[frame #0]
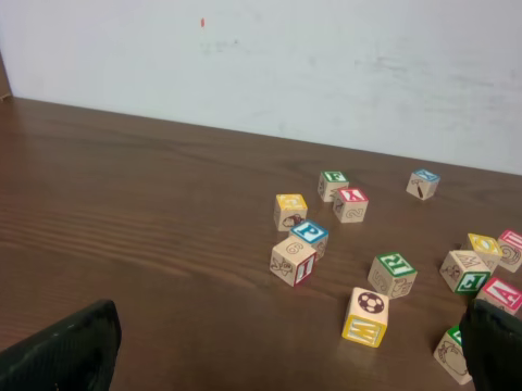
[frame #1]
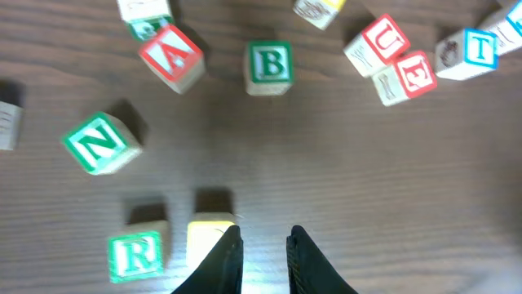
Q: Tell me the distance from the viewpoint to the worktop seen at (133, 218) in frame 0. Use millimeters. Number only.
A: 393
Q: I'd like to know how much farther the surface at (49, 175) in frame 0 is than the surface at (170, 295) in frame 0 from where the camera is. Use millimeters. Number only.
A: 145
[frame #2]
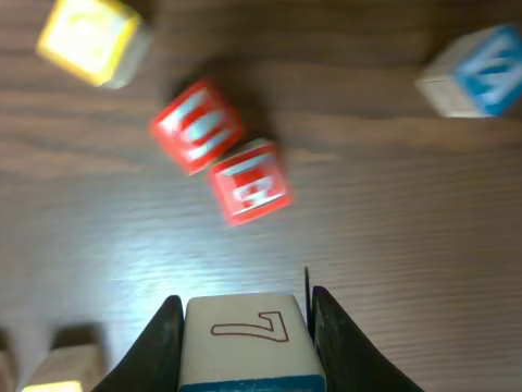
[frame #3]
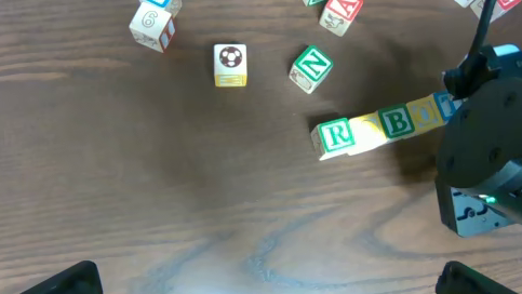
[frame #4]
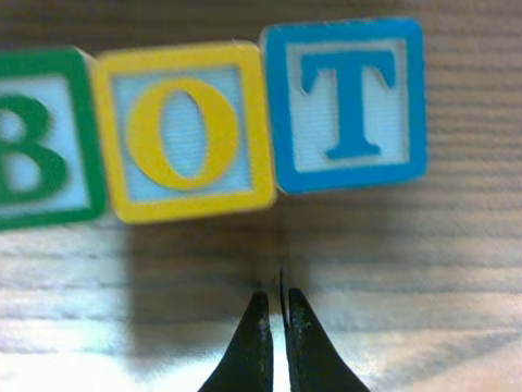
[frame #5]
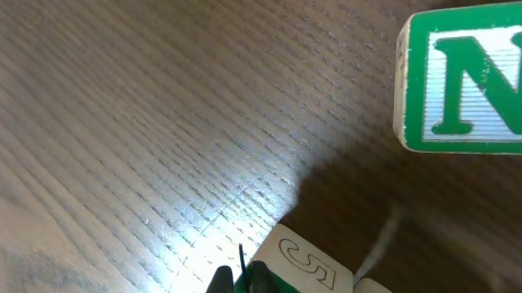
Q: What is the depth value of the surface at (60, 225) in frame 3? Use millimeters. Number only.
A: 312
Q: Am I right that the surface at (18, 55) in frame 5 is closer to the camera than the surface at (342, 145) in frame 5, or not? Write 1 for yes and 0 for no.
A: 0
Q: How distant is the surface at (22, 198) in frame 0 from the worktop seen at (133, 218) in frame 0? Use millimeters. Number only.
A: 129
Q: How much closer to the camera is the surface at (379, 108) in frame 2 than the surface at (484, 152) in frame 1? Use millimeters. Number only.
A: 54
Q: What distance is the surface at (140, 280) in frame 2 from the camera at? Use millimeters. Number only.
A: 197
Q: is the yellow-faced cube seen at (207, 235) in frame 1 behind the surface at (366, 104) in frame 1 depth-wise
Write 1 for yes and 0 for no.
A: 0
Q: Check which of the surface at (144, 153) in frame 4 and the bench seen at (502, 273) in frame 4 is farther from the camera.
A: bench seen at (502, 273) in frame 4
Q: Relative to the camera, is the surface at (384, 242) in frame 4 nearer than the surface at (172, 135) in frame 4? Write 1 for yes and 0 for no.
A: 0
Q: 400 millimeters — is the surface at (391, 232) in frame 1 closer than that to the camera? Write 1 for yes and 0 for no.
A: 1
